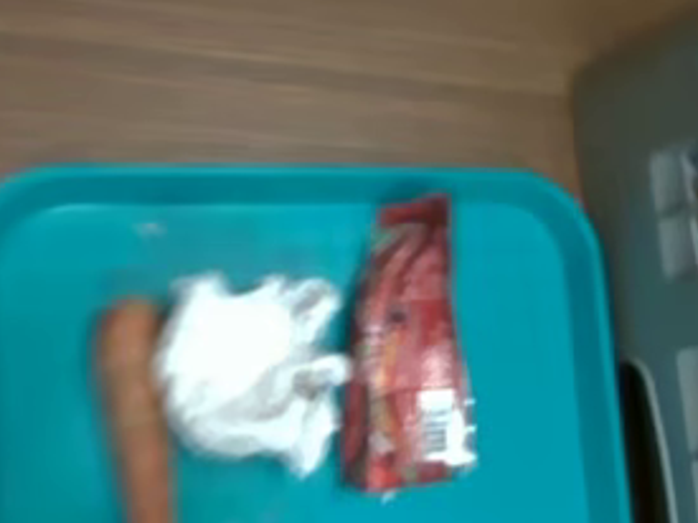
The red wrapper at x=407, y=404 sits 371 millimeters from the camera.
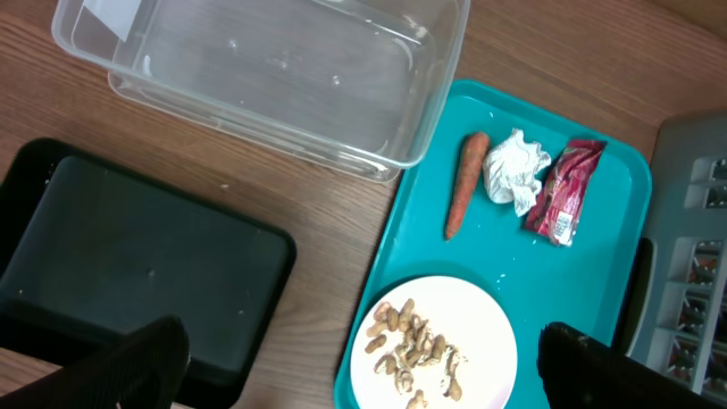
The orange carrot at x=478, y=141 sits 410 millimeters from the camera.
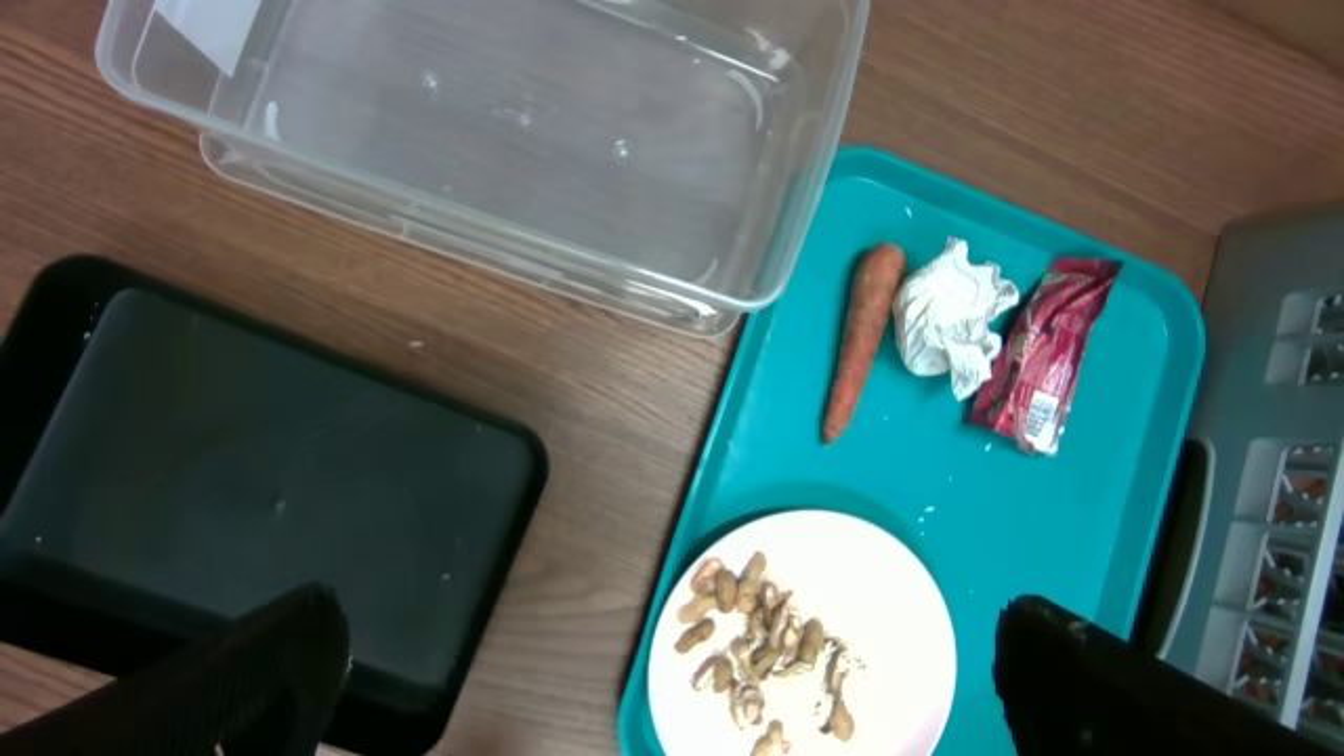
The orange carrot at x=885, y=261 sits 409 millimeters from the camera.
